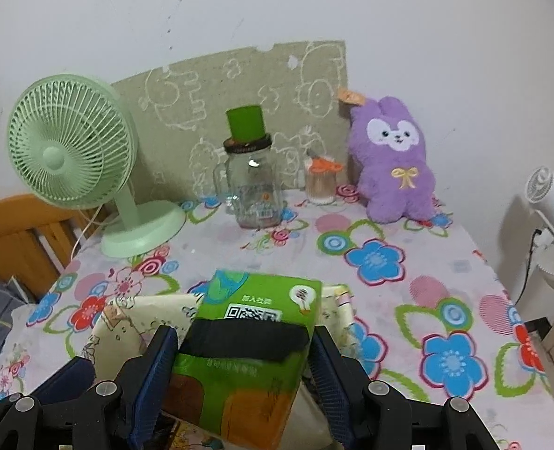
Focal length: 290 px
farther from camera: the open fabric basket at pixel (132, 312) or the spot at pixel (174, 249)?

spot at pixel (174, 249)

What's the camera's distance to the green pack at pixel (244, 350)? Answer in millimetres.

97

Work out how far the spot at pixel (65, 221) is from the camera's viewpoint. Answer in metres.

0.606

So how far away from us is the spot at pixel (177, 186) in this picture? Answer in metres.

0.585

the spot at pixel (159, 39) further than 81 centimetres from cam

nope

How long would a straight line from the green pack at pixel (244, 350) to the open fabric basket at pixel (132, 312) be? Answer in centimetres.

16.1

